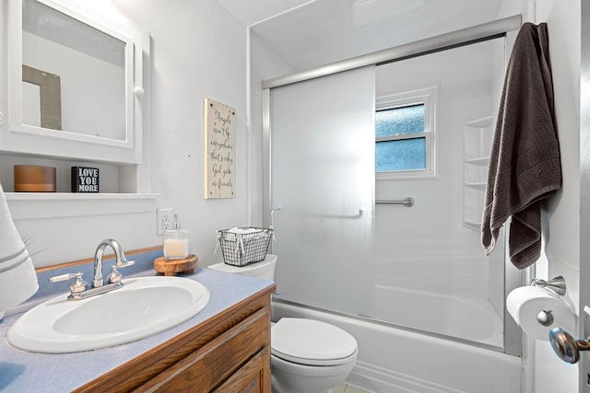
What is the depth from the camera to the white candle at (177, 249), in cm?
118.0
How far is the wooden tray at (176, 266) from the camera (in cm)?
113.6
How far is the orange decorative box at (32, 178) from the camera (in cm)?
91.3
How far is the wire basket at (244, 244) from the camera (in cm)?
153.3
